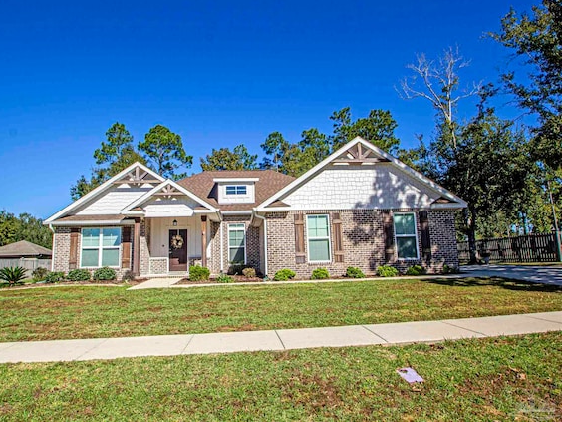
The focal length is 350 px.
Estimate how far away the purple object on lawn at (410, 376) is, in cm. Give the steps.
Opposite edges: (396, 369), (424, 381)
True size ~ 33.6 cm
Size in the image = sqrt((424 - 396)**2 + (381 - 369)**2) = 30 px
Depth = focal length * true size / size in the image = 350 * 33.6 / 30 = 392.0 cm
